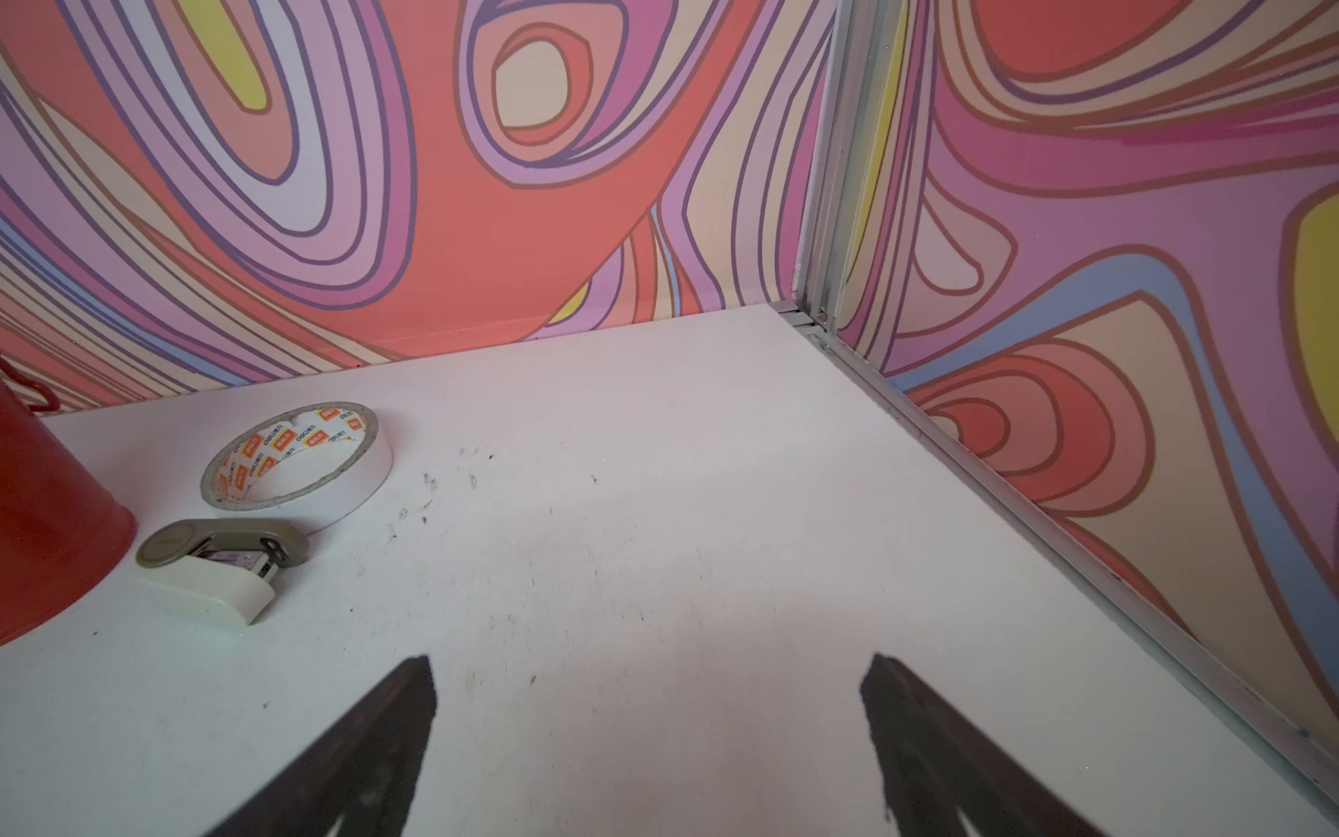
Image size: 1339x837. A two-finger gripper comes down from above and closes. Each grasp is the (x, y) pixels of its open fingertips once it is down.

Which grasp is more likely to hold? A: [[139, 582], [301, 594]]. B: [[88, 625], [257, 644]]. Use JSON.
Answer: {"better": "A", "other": "slips"}

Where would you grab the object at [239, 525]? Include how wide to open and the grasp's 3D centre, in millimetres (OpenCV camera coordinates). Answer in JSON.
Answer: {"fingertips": [[124, 621], [334, 533]], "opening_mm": 87, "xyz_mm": [-201, 73, 232]}

